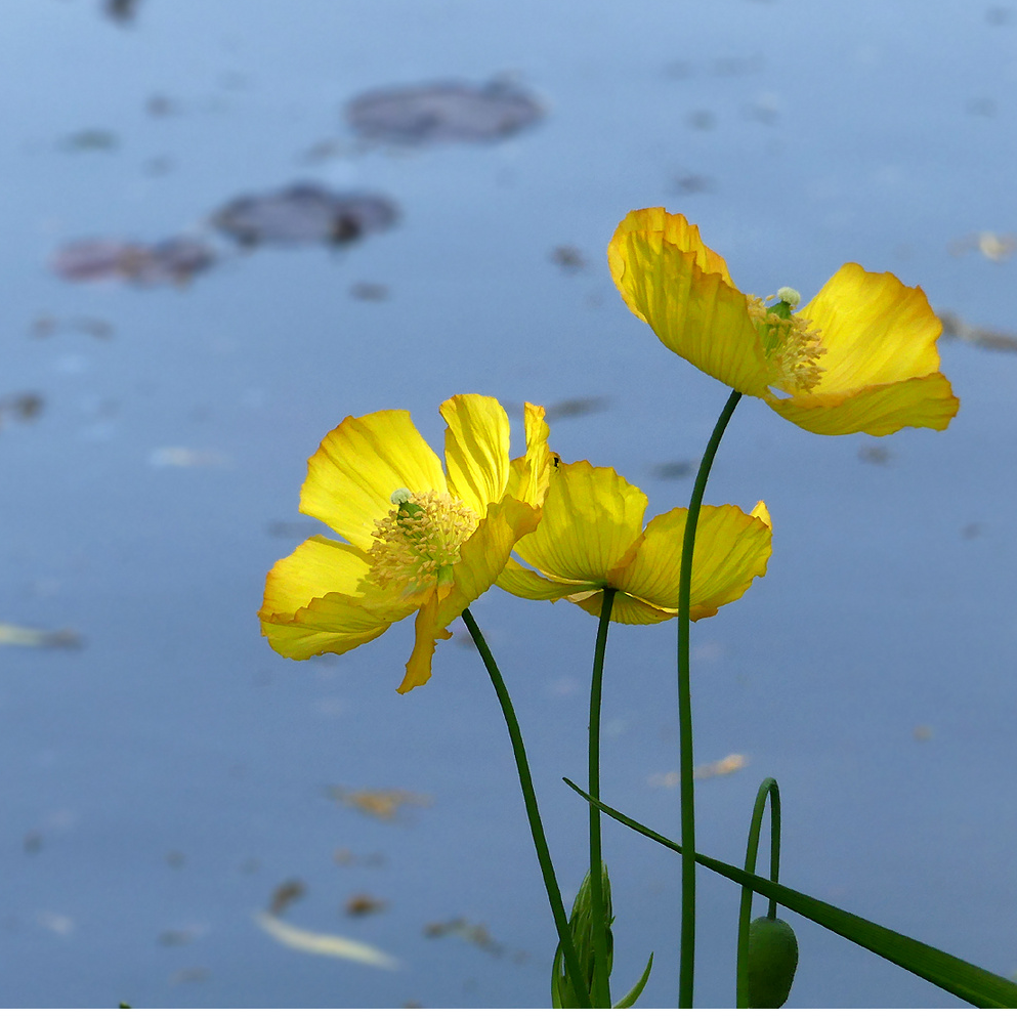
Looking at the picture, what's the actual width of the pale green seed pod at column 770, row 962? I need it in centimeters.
Around 1.0 cm.
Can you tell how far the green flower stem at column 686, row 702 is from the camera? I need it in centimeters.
Around 39.4 cm.
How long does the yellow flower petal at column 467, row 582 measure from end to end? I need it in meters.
Around 0.040 m.
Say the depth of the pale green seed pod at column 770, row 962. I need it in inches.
Around 16.9 in.
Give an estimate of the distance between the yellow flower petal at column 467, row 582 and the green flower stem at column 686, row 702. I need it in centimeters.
Around 4.5 cm.
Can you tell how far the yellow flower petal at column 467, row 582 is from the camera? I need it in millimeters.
Around 388 mm.
